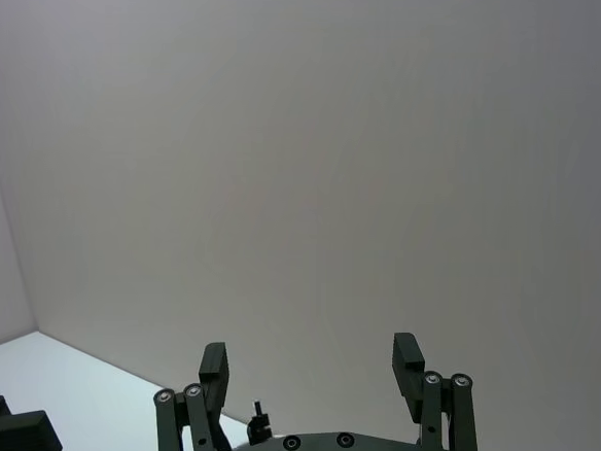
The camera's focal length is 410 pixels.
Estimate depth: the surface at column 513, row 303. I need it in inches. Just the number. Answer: 10.5
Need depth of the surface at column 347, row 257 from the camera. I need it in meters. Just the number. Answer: 0.338
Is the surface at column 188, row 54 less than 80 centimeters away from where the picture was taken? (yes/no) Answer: Yes.
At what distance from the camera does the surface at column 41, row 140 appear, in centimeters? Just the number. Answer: 60.2
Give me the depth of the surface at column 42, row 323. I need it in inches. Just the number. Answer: 30.6
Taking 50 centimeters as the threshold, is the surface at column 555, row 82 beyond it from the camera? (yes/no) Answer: No.
